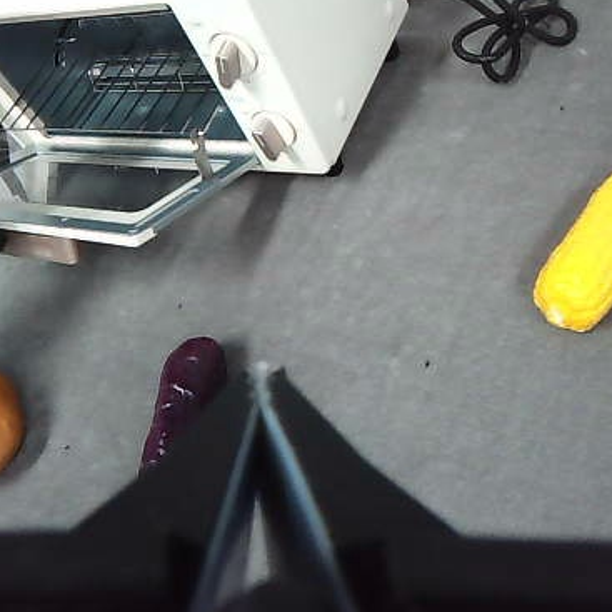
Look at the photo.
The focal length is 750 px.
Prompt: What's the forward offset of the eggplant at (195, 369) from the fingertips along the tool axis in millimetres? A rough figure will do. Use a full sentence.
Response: In the pointing direction, the distance still to close between the jaws and the eggplant at (195, 369) is 334 millimeters.

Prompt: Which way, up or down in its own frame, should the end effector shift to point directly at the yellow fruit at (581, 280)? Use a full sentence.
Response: For pointing at the yellow fruit at (581, 280), the required vertical shift in the gripper frame is down.

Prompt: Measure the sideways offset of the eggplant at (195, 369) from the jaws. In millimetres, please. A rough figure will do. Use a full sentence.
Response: Seen from the wrist camera, the eggplant at (195, 369) is offset from the fingertips by 48 millimeters to the left.

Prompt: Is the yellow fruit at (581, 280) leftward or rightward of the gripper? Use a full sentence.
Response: With the gripper as reference, the yellow fruit at (581, 280) sits to the right.

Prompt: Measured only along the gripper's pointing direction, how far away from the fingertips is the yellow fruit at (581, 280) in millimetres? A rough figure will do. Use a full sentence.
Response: Along where the gripper points, the separation between its tips and the yellow fruit at (581, 280) is 290 millimeters.

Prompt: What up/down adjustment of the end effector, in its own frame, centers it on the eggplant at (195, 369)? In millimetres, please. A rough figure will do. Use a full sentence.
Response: In the gripper's own frame, the vertical correction needed to align with the eggplant at (195, 369) is 197 millimeters down.

